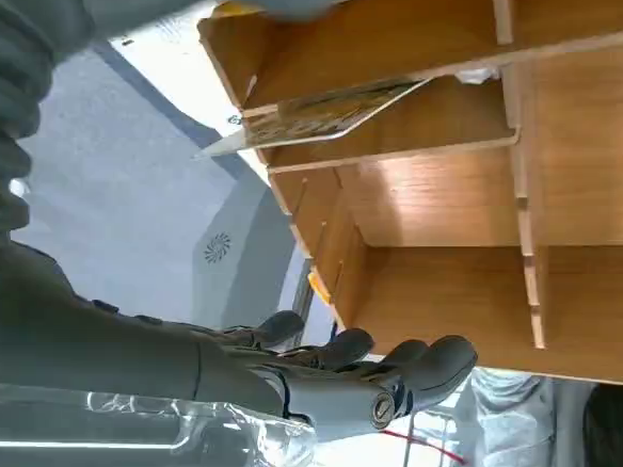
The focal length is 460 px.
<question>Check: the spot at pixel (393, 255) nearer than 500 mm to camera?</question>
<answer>Yes</answer>
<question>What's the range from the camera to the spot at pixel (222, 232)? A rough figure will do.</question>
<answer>~1320 mm</answer>
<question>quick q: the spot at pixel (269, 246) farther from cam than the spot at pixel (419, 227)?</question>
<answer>Yes</answer>
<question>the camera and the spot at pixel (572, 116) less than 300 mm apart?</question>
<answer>Yes</answer>
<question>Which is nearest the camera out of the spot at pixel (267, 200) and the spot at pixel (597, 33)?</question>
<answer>The spot at pixel (597, 33)</answer>
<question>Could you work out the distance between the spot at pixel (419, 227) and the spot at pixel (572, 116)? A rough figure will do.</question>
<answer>~95 mm</answer>
